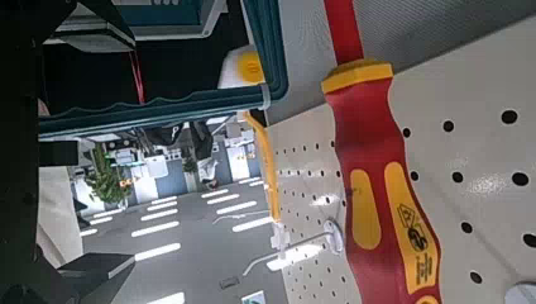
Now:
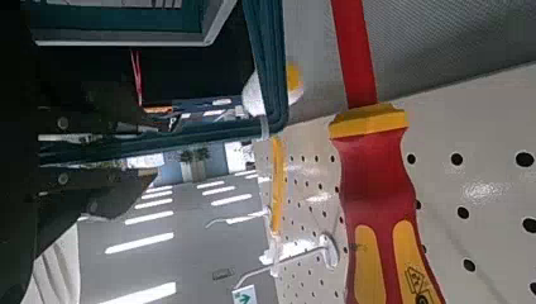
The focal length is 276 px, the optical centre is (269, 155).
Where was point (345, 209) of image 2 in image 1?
[341, 159]
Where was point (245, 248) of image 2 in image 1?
[253, 255]
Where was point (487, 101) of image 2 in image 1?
[471, 67]
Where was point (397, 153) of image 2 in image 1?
[384, 103]
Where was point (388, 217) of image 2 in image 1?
[380, 159]
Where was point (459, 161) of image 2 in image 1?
[450, 128]
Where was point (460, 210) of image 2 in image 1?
[455, 175]
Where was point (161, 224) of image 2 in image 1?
[166, 235]
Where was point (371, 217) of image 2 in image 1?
[364, 161]
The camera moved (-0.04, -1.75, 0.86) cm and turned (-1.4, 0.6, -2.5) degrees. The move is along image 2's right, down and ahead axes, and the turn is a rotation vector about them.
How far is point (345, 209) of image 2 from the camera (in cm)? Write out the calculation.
In image 1: (341, 159)
Lens distortion: small
Without the rotation = (341, 159) rotated by (1.4, -0.6, 2.5) degrees = (338, 155)
Parallax in y = 155 − 209 = -54 px
Pixels from centre = 155 − 155 = 0 px
Depth = (focal length × move down − pixels from centre × move ahead) / parallax = (276 × (-1.75) − 0 × 0.86) / (-54) = (-483 − 0) / (-54) = -483 / (-54) = 8.9 cm
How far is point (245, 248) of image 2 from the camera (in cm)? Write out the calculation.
In image 1: (253, 255)
Lens distortion: small
Without the rotation = (253, 255) rotated by (1.4, -0.6, 2.5) degrees = (246, 247)
Parallax in x = 246 − 245 = 1 px, too small to triangulate
Depth ≈ 383.5 cm
